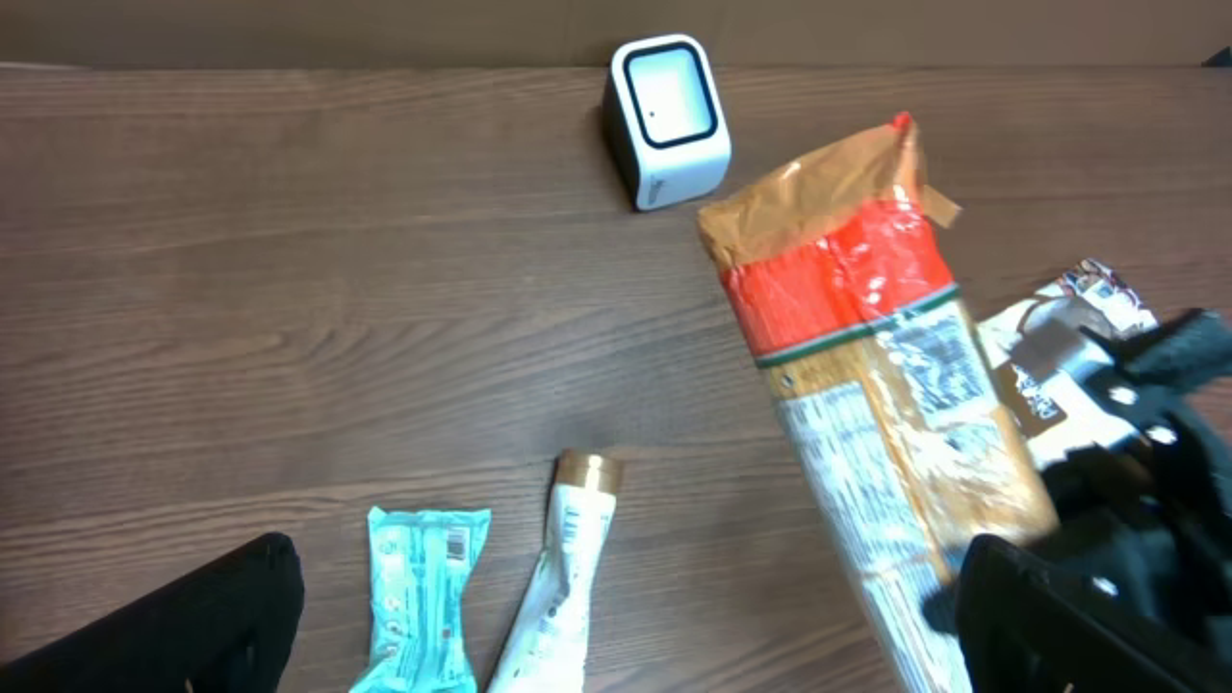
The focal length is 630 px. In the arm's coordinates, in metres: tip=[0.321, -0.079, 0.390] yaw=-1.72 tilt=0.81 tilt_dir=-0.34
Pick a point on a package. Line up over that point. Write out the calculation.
Package: at (836, 278)
Going straight down, the gripper lands at: (511, 566)
Gap right in the picture ≈ 0.109 m
Gap up in the picture ≈ 0.108 m
Picture right, in the arm's axes = (cos(yaw), sin(yaw)) = (cos(-1.72), sin(-1.72)) = (-0.149, -0.989)
Picture up, in the arm's axes = (-sin(yaw), cos(yaw)) = (0.989, -0.149)
Move = gap right × picture right + gap up × picture up = 0.109 × (-0.149, -0.989) + 0.108 × (0.989, -0.149) = (0.091, -0.124) m
Goal = tip + move = (0.321, -0.079) + (0.091, -0.124) = (0.412, -0.203) m
Length of the move = √(0.091² + (-0.124)²) = 0.154 m
Lined up before moving (within 0.02 m)? 0.154 ≥ 0.02, so no
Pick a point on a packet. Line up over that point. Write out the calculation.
Packet: at (536, 663)
Going straight down, the gripper lands at: (511, 566)
Gap right in the picture ≈ 0.020 m
Gap up in the picture ≈ -0.064 m
Picture right, in the arm's axes = (cos(yaw), sin(yaw)) = (cos(-1.72), sin(-1.72)) = (-0.149, -0.989)
Picture up, in the arm's axes = (-sin(yaw), cos(yaw)) = (0.989, -0.149)
Move = gap right × picture right + gap up × picture up = 0.020 × (-0.149, -0.989) + (-0.064) × (0.989, -0.149) = (-0.066, -0.010) m
Goal = tip + move = (0.321, -0.079) + (-0.066, -0.010) = (0.255, -0.089) m
Length of the move = √((-0.066)² + (-0.010)²) = 0.067 m
Lined up before moving (within 0.02 m)? 0.067 ≥ 0.02, so no
